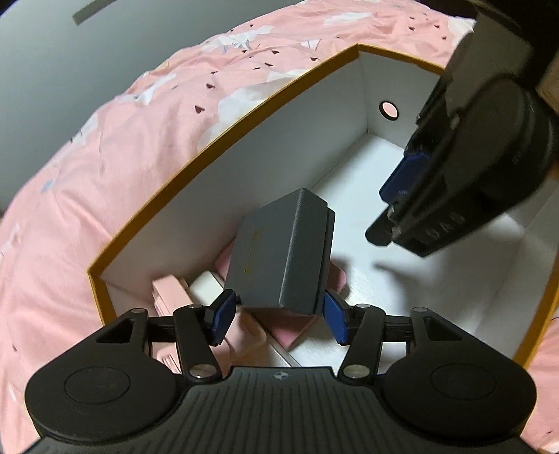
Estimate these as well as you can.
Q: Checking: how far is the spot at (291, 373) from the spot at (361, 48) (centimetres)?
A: They're about 24.5 centimetres apart.
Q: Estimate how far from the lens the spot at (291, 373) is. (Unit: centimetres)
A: 6.0 centimetres from the camera.
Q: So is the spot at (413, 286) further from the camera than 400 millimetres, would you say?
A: no
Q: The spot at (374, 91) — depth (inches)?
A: Roughly 8.5 inches.
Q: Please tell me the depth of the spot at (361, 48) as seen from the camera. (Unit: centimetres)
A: Maybe 18.1 centimetres.
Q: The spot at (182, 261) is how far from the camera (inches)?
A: Looks like 7.8 inches.
